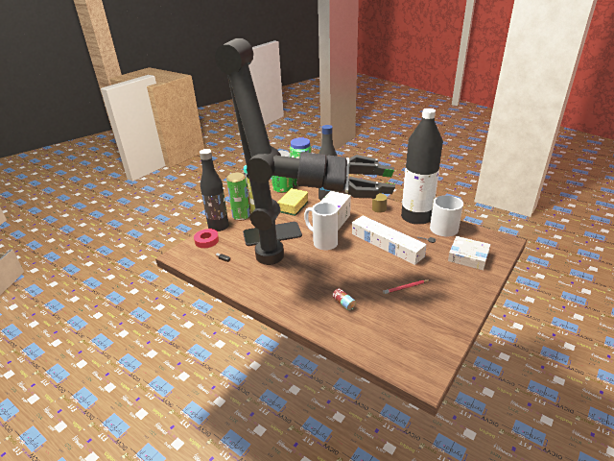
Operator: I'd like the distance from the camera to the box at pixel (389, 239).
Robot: 1.115 m
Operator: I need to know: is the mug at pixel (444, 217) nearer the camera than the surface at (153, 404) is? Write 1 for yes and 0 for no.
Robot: 1
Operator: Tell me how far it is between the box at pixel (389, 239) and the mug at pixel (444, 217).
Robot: 0.168 m
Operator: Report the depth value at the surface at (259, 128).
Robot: 0.877 m
